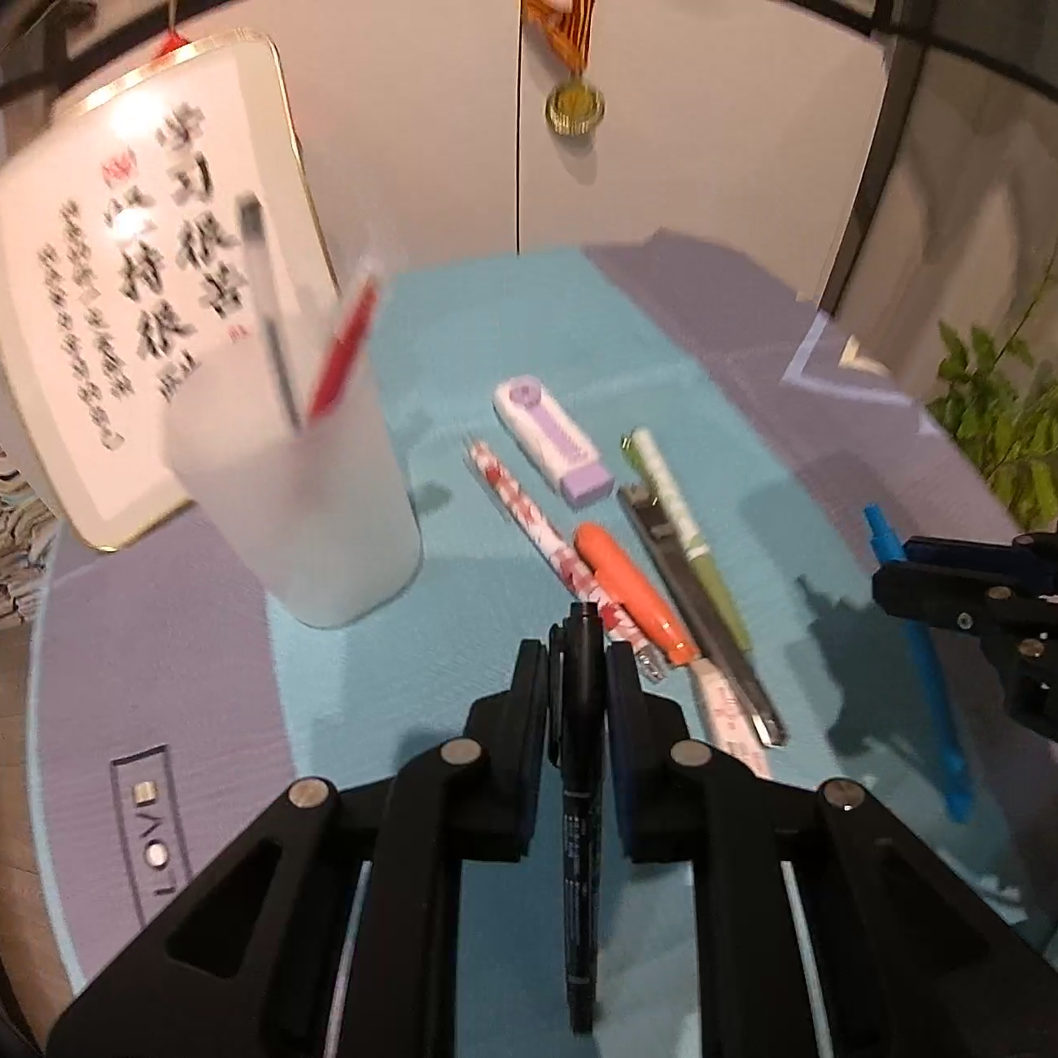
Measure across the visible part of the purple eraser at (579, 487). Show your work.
Actual size ≈ 2.3 cm
Endpoints: (563, 495), (610, 474)
Size in pixels = √((610 − 563)² + (495 − 474)²) = 51 px
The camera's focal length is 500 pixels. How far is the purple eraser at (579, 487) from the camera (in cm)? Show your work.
Distance from the camera = focal length × actual size / size in pixels = 500 × 2.3 / 51 = 22.5 cm
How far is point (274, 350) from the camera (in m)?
0.132
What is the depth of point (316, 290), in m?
0.207
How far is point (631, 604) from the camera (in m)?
0.183
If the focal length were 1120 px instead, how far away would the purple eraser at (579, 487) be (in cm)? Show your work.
Distance from the camera = focal length × actual size / size in pixels = 1120 × 2.3 / 51 = 50.5 cm
